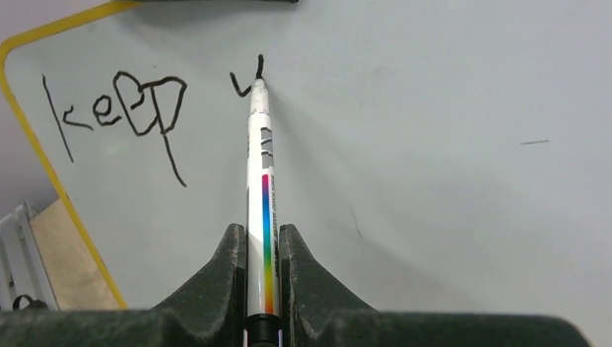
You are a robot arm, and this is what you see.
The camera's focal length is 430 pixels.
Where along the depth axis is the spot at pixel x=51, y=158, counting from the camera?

26 cm

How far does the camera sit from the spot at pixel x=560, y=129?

19 cm

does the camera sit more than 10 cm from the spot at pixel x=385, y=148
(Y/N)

Y

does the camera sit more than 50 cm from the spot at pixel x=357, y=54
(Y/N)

N

